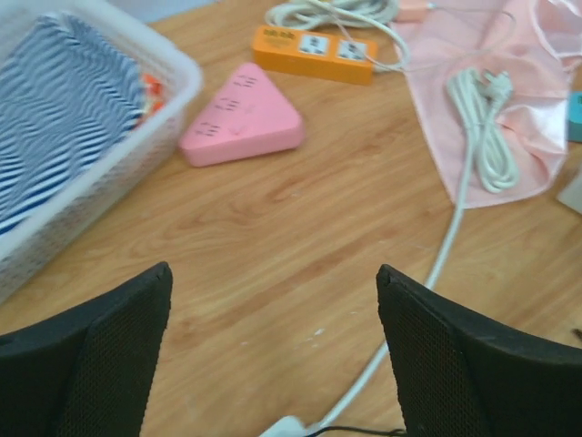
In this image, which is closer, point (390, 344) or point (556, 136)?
point (390, 344)

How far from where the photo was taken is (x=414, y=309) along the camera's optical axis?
10.8 centimetres

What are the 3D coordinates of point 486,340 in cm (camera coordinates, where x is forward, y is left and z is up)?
(8.0, -4.0, -2.5)

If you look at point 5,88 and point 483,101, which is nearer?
point 5,88

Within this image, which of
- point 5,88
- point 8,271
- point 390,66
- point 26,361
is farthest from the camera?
point 390,66

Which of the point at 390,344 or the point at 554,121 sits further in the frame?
the point at 554,121

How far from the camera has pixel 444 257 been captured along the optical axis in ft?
1.317

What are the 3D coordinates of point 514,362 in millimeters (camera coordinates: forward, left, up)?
(64, -36, -23)

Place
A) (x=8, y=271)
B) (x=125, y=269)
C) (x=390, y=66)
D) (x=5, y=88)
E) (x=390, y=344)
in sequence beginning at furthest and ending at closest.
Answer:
1. (x=390, y=66)
2. (x=5, y=88)
3. (x=125, y=269)
4. (x=8, y=271)
5. (x=390, y=344)

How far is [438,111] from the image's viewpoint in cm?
49.7

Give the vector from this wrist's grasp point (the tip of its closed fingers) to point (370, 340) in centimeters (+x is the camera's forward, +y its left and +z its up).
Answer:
(21.7, -8.0, -9.4)

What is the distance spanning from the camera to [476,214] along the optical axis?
0.434m

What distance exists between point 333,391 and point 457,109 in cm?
35.5

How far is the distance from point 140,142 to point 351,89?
29.1 centimetres

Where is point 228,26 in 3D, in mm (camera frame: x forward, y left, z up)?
(565, 90, 277)

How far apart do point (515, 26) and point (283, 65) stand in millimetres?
318

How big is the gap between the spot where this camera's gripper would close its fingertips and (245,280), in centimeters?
24.6

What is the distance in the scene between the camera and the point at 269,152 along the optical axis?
0.442 meters

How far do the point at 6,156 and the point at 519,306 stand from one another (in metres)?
0.536

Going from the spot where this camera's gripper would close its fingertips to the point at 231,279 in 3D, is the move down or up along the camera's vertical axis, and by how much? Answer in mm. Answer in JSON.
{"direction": "down", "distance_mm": 41}

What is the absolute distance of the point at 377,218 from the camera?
0.427m

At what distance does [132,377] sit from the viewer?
104mm

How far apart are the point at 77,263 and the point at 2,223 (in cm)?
8.1

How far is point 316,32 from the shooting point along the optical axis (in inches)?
21.96

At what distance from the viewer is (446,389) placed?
3.44 inches

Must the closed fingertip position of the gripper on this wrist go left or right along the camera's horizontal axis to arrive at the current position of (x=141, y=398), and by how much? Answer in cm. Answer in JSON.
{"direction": "left", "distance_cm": 3.7}

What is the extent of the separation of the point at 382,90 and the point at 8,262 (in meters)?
0.454
